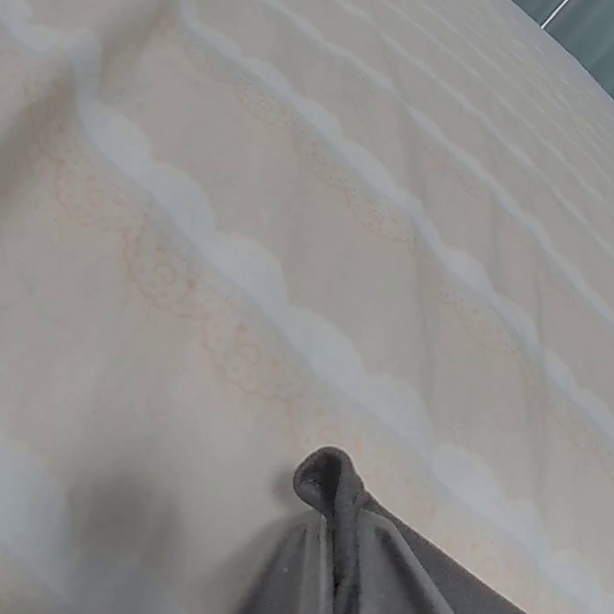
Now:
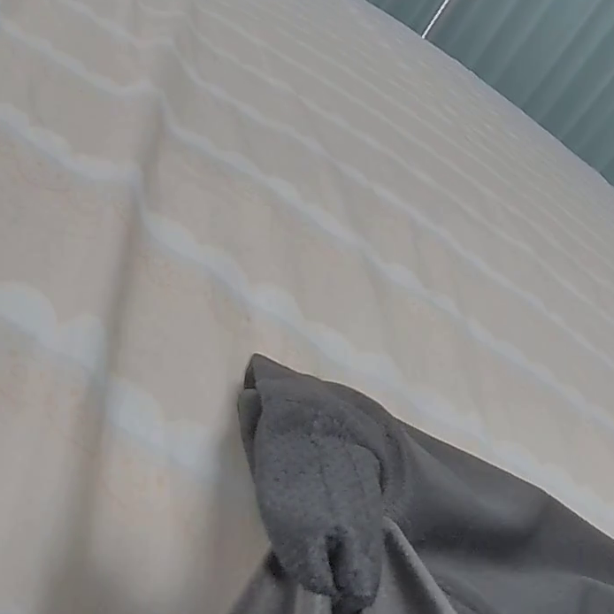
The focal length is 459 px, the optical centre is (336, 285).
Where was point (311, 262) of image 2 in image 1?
[330, 220]
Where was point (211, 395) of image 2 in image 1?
[73, 395]
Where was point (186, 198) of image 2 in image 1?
[165, 98]
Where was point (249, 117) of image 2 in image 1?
[304, 32]
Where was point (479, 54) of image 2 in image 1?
[598, 58]
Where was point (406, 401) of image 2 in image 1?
[424, 466]
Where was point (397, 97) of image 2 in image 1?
[503, 67]
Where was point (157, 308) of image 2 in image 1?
[44, 237]
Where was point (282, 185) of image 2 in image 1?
[320, 113]
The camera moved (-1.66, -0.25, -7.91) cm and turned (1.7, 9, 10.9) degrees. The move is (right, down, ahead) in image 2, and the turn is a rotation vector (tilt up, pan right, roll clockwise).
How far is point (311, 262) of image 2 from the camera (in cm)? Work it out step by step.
Match in image 1: (330, 220)
Lens distortion: small
Without the rotation = (330, 220) rotated by (-1.7, -9, -10.9) degrees = (247, 242)
Shift in x = 247 - 311 = -64 px
Pixels from centre = 247 - 336 = -89 px
Depth = (focal length * move right - pixels from centre * move ahead) / shift = (459 * (-1.66) - (-89) * (-7.91)) / (-64) = (-761.94 - 703.99) / (-64) = -1465.93 / (-64) = 22.9 cm
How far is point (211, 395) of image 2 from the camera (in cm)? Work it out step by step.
Match in image 1: (73, 395)
Lens distortion: too large to triangulate
Depth: about 15.2 cm
